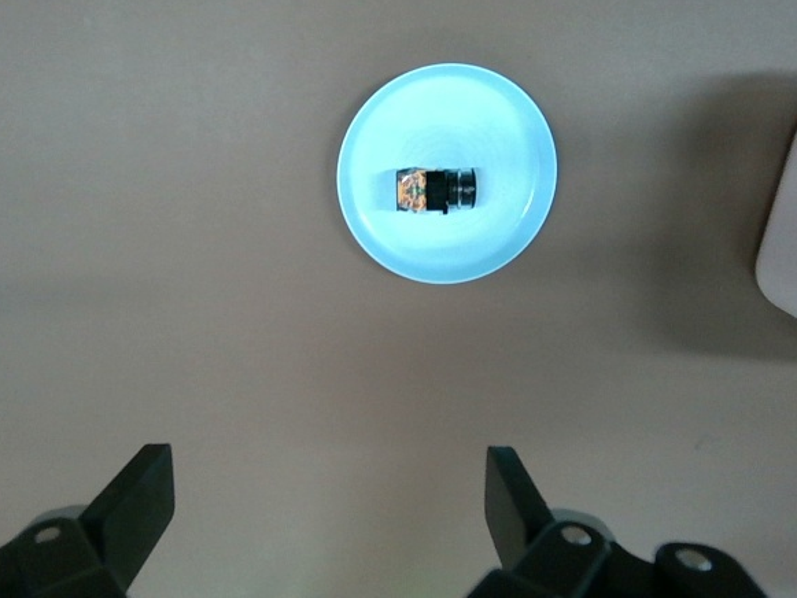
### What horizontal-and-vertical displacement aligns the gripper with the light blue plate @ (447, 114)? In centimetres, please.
Right by 8.2cm, then up by 17.2cm

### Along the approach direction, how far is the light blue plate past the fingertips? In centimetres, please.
30.1cm

